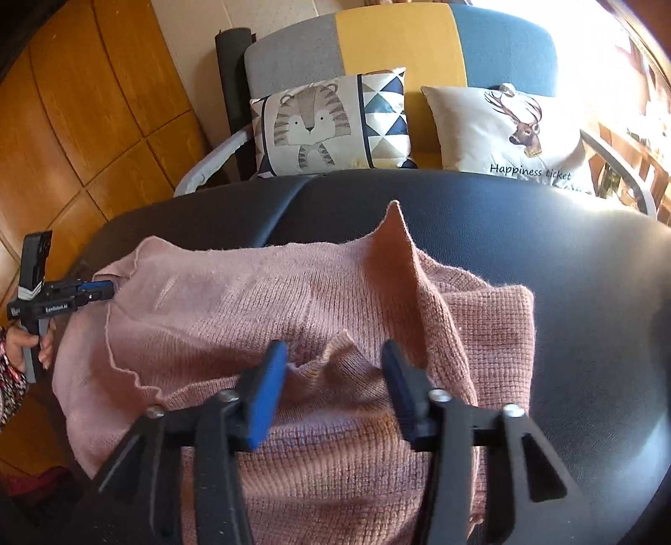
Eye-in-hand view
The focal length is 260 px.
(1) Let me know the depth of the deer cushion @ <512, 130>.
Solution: 44.4 centimeters
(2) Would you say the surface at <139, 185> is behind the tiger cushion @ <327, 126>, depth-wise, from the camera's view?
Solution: yes
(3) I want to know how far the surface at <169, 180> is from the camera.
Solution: 101.0 centimeters
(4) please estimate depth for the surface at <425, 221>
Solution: 24.5 centimeters
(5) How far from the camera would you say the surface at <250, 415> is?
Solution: 6.9 centimeters
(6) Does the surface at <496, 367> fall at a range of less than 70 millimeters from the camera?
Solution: no
